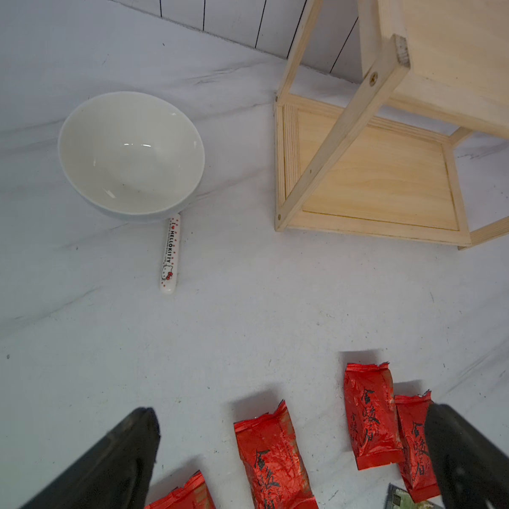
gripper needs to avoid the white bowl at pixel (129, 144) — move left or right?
right
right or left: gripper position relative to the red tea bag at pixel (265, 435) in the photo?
right
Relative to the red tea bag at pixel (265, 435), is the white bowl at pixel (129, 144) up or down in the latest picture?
up
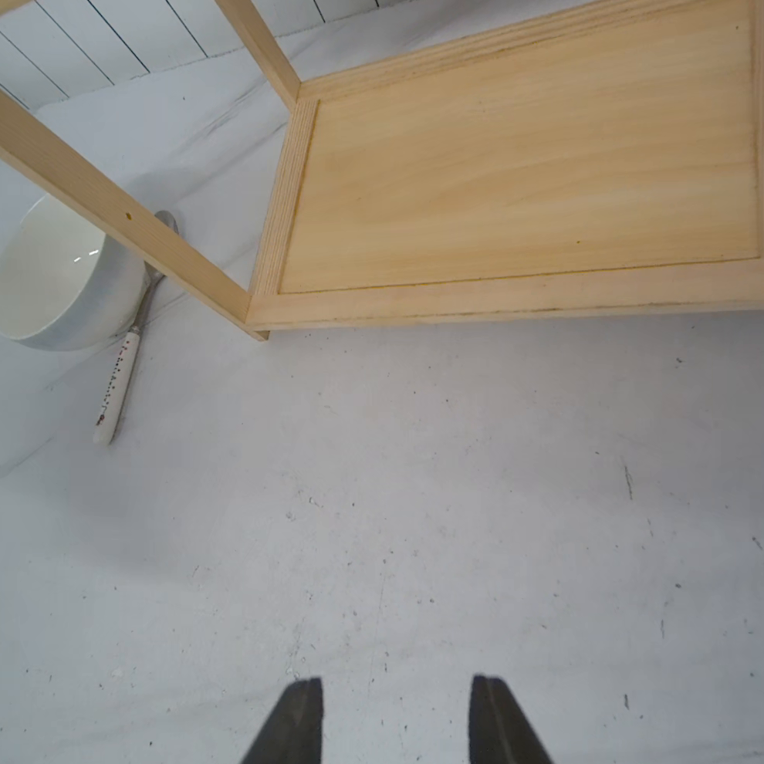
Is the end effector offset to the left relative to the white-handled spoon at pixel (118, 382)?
no
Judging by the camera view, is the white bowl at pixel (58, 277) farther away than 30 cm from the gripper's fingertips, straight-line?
yes
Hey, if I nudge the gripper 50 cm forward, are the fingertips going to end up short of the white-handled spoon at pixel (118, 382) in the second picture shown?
no
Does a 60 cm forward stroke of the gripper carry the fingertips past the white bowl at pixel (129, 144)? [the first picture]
yes
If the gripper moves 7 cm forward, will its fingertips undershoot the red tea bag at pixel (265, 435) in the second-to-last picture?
yes
